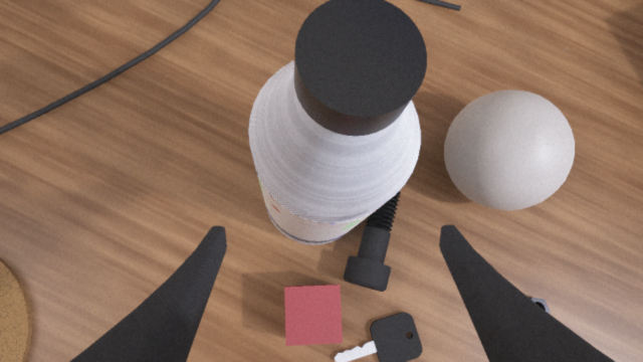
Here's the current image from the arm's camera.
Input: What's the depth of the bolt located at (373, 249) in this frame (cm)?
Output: Around 24.0 cm
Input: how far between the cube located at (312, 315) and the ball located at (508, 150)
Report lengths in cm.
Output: Around 12.7 cm
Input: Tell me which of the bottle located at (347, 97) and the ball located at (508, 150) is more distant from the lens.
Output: The ball
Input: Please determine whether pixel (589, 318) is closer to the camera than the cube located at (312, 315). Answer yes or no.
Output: No
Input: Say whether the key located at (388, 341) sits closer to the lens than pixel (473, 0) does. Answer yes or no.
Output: Yes
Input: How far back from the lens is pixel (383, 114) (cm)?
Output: Around 9.5 cm
